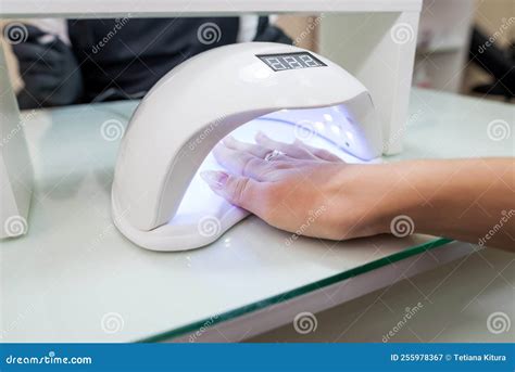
Longest visible extent of the uv nail lamp near [223, 112]?
A. 44 mm B. 94 mm C. 200 mm D. 21 mm
C

What distance separates the uv nail lamp near [223, 112] from the camera?
A. 125 mm B. 401 mm C. 224 mm
B

